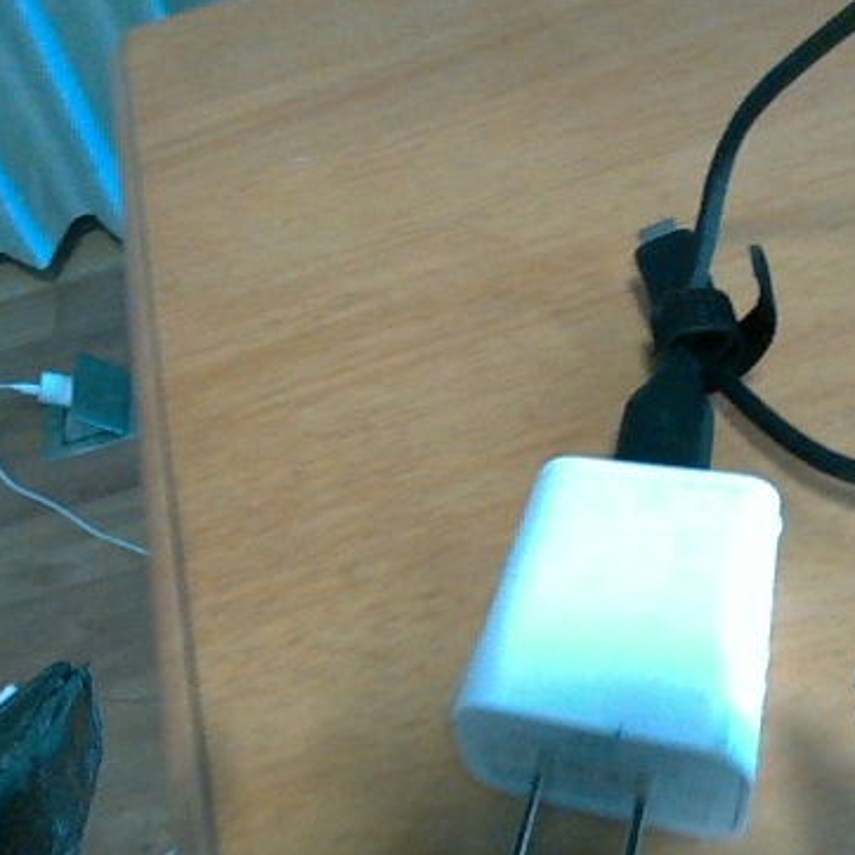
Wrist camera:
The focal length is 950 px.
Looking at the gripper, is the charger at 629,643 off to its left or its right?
right

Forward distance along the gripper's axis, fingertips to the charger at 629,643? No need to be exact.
about 2 cm

